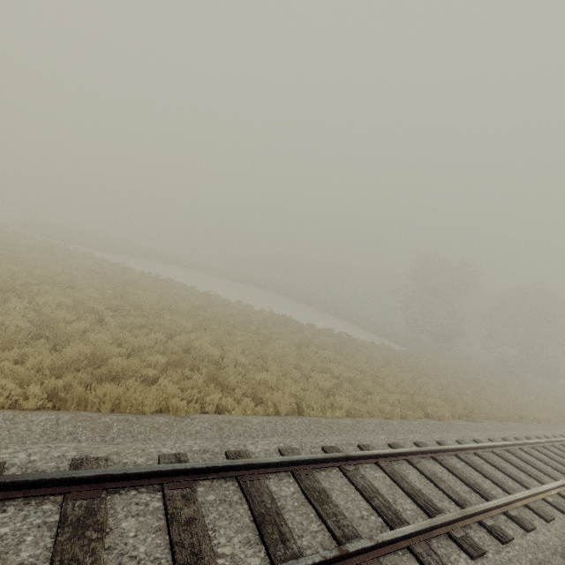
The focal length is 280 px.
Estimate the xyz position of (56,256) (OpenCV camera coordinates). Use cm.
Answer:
(-1344, -155, 1677)

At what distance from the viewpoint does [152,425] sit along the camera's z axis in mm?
5094

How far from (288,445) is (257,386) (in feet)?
8.71

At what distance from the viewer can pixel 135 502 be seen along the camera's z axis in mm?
3434

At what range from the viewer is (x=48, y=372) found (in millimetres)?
5828

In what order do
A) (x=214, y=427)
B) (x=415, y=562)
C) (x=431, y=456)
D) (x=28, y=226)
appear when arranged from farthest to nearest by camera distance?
(x=28, y=226)
(x=431, y=456)
(x=214, y=427)
(x=415, y=562)

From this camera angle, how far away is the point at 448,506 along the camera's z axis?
211 inches

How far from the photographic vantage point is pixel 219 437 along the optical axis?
5.40 metres

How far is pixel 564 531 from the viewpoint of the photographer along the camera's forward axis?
5.85 m

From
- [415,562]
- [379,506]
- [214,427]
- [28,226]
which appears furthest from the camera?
[28,226]

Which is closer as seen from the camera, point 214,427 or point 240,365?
point 214,427

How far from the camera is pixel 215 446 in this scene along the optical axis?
4.91 meters

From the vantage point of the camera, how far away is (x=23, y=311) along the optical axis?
28.5 feet

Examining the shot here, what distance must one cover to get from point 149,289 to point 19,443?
14.3 metres

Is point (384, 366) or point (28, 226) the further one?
point (28, 226)

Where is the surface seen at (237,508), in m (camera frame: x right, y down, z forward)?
(-0.61, 3.05, 3.81)

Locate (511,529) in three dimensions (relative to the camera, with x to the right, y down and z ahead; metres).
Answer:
(4.31, 4.64, 5.32)

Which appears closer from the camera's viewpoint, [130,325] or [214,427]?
[214,427]

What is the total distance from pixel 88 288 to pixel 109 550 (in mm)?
12672

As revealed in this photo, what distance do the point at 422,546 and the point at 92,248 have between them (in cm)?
3491

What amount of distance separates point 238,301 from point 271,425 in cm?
1689
